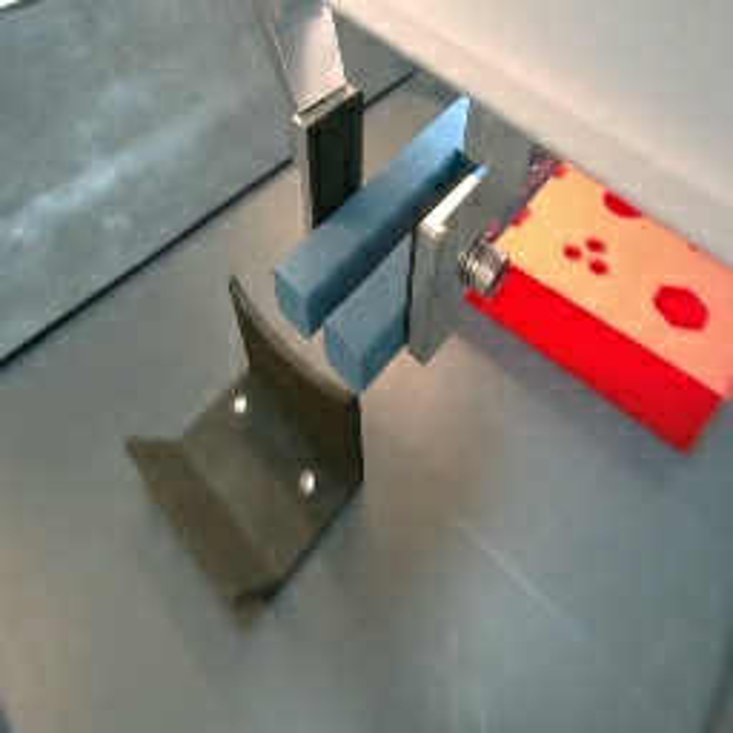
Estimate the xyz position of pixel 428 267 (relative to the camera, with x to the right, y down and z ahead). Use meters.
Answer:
(0.018, -0.019, 0.115)

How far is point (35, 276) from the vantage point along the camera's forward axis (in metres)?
0.397

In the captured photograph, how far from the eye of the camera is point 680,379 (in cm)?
28.8

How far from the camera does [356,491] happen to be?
30.9cm

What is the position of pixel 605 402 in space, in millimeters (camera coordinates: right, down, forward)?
(186, 20, 334)

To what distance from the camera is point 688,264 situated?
331 millimetres

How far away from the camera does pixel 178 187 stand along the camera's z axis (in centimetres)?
46.1

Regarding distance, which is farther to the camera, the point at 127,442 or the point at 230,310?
the point at 230,310

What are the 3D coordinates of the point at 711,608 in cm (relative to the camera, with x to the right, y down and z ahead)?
(20.6, 10.6, 25.8)

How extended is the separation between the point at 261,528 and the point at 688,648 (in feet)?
0.836

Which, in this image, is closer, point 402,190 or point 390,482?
point 402,190

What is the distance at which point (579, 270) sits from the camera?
334mm

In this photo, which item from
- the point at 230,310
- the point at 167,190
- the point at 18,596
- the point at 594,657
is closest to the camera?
the point at 594,657

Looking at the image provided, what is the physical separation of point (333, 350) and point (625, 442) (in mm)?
274

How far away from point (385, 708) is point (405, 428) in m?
0.141

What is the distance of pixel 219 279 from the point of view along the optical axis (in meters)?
0.429

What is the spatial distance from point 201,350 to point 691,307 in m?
0.379

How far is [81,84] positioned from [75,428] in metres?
0.258

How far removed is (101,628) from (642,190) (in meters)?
0.319

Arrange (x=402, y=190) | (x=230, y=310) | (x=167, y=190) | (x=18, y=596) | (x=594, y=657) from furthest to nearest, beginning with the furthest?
(x=167, y=190) → (x=230, y=310) → (x=18, y=596) → (x=594, y=657) → (x=402, y=190)

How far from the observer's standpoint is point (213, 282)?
0.428 meters

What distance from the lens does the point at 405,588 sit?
0.274 m
